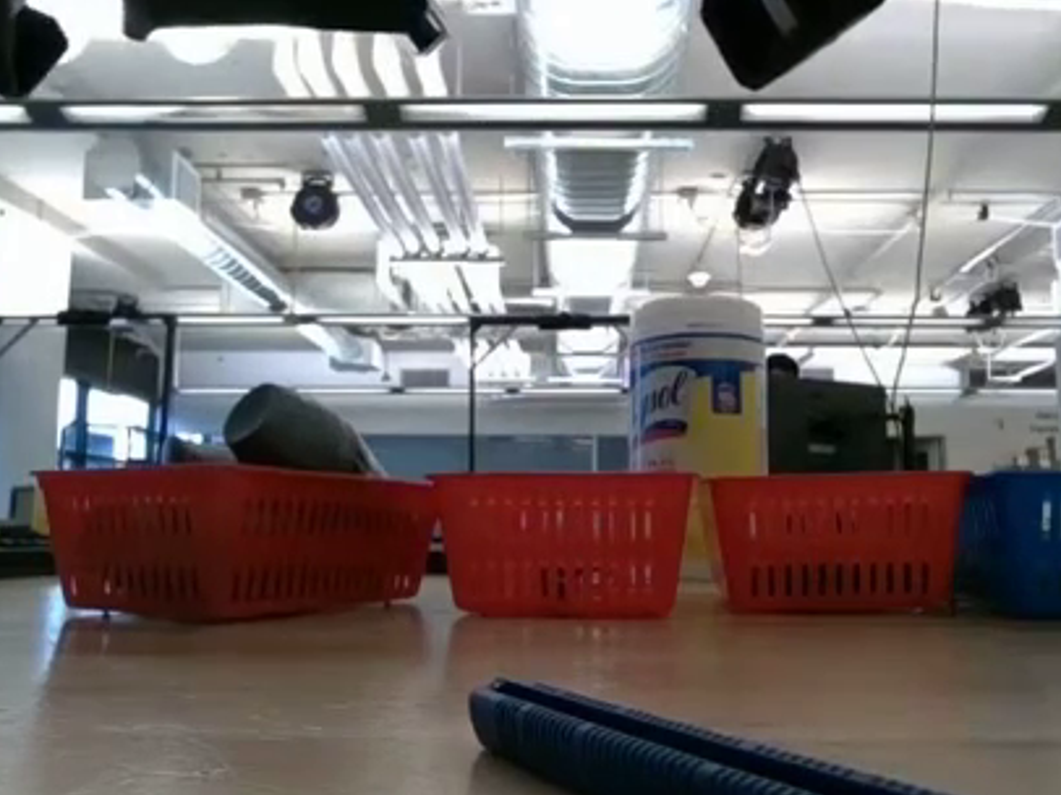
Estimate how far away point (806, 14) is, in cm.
25.0
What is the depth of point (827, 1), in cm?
25.6
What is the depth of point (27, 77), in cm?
20.2
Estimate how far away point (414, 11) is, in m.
0.24
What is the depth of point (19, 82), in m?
0.20
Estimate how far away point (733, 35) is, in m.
0.28
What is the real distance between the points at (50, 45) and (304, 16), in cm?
6.5
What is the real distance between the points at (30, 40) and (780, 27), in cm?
21.7
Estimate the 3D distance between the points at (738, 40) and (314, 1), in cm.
13.3
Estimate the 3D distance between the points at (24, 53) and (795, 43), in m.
0.20
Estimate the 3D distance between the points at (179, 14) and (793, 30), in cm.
17.6
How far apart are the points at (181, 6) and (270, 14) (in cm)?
2.3
